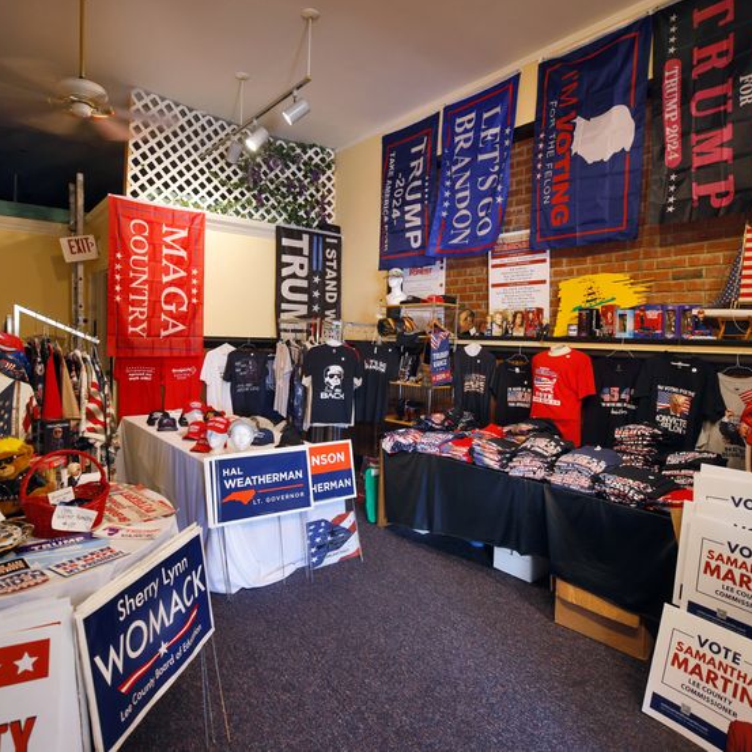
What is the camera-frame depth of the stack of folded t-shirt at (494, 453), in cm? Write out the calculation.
Opposite edges: (471, 445), (513, 455)
Actual size across the view ≈ 25.9 cm
Apparent size = √((513 − 471)² + (455 − 445)²) = 43 px
Focal length ≈ 480 px
Depth = focal length × actual size ÷ apparent size = 480 × 25.9 ÷ 43 = 289.1 cm
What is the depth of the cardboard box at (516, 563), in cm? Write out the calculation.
Opposite edges: (492, 558), (546, 573)
Actual size across the view ≈ 32.8 cm
Apparent size = √((546 − 492)² + (573 − 558)²) = 56 px
Depth = focal length × actual size ÷ apparent size = 480 × 32.8 ÷ 56 = 281.1 cm
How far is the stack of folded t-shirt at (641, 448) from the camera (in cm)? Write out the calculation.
Opposite edges: (613, 443), (662, 443)
Actual size across the view ≈ 27.3 cm
Apparent size = 662 − 613 = 49 px
Depth = focal length × actual size ÷ apparent size = 480 × 27.3 ÷ 49 = 267.4 cm
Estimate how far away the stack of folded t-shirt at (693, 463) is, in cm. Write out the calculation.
Opposite edges: (661, 469), (725, 464)
Actual size across the view ≈ 31.7 cm
Apparent size = √((725 − 661)² + (469 − 464)²) = 64 px
Depth = focal length × actual size ÷ apparent size = 480 × 31.7 ÷ 64 = 237.8 cm
